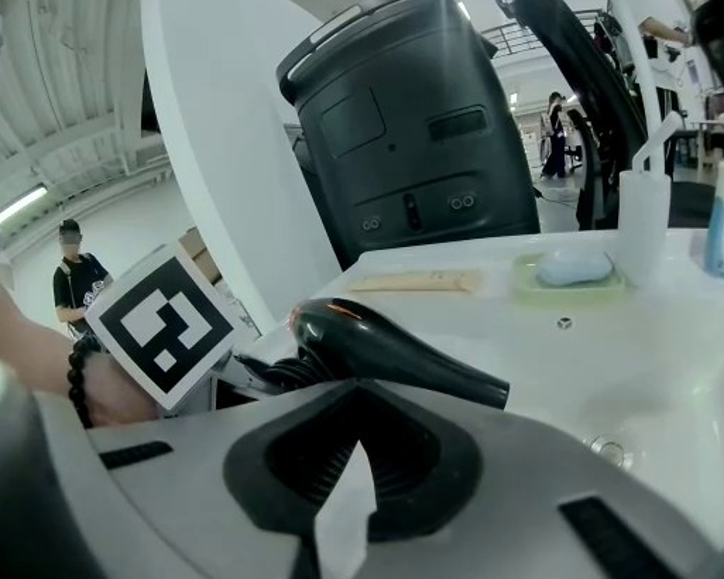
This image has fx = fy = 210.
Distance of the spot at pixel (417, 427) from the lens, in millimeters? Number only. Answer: 69
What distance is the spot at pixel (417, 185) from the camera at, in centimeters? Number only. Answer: 45.0
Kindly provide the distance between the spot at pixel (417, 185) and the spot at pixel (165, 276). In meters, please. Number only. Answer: 0.487
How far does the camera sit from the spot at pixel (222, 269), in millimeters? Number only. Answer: 514
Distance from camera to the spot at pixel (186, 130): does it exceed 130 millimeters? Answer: Yes.
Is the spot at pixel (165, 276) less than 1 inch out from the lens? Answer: No.
